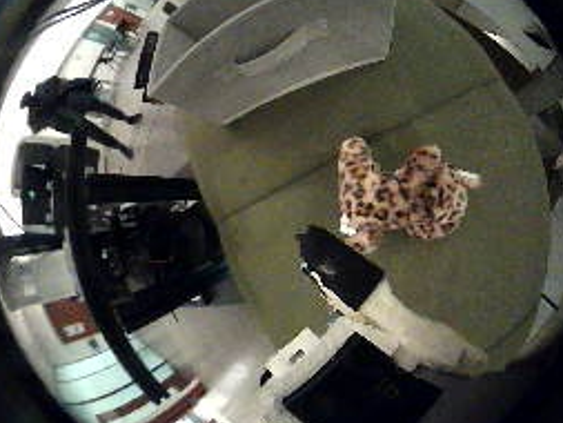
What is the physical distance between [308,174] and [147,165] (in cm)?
177.5

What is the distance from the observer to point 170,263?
1.798 ft

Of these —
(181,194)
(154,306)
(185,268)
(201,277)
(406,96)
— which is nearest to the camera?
(406,96)

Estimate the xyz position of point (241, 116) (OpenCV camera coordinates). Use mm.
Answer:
(-82, -188, 296)

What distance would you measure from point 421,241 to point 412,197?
4.89 inches

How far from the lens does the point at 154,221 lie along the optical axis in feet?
1.790

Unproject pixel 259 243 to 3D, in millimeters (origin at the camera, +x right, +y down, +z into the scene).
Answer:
(-43, 62, 316)

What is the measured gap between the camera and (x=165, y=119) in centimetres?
116.5

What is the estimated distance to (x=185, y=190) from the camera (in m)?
0.415

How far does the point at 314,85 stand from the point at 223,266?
46.6 cm

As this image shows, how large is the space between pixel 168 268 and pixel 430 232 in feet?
2.447

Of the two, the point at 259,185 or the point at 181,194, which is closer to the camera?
the point at 259,185

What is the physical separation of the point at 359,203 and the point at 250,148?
0.761 feet

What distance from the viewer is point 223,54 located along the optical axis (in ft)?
0.452

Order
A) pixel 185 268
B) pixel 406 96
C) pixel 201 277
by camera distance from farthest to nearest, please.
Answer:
pixel 185 268 → pixel 201 277 → pixel 406 96

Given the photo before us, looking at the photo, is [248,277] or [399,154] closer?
[399,154]

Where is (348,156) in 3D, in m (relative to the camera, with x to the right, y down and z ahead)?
(0.072, -0.058, 0.163)

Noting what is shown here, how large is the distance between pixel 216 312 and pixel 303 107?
4.547ft

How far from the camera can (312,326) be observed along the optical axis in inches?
11.23

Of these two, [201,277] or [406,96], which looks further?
[201,277]

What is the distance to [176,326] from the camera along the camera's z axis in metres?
1.412

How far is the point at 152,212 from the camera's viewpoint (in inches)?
22.75

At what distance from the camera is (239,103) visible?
0.249m
